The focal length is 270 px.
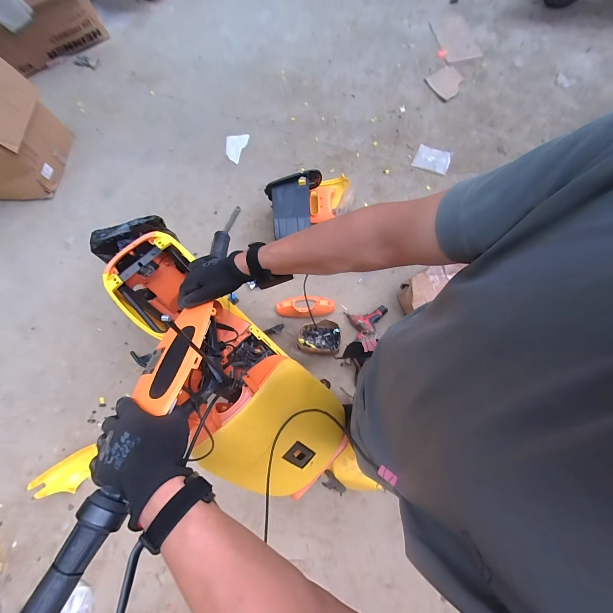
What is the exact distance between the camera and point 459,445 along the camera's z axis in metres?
0.213

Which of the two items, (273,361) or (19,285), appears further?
(19,285)

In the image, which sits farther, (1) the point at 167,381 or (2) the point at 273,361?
(2) the point at 273,361

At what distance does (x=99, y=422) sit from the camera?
4.424ft

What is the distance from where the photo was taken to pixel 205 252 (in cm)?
164.5

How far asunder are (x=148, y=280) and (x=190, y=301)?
718 mm

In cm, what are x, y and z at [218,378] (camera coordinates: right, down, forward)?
(-15.0, 12.4, 47.0)

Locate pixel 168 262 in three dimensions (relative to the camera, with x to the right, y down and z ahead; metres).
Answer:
(-0.537, -0.173, 1.066)

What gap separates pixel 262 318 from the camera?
145.8 cm

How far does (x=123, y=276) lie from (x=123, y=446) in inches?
30.54

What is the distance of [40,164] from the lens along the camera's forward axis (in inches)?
66.90

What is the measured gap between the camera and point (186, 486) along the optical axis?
0.928 feet

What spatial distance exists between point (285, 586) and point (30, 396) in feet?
6.141

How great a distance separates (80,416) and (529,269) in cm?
183.8

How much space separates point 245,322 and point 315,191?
96.3 centimetres

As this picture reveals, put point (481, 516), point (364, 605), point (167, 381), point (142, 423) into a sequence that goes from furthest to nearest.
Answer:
1. point (364, 605)
2. point (167, 381)
3. point (142, 423)
4. point (481, 516)

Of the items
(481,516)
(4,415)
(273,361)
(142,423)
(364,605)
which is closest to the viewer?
(481,516)

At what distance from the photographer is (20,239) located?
67.31 inches

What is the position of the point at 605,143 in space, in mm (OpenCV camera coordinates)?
(199, -108, 183)

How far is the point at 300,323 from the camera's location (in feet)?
4.933

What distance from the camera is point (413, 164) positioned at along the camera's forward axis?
5.909ft

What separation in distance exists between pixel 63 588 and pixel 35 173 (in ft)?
7.410

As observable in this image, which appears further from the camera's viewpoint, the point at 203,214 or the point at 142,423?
the point at 203,214
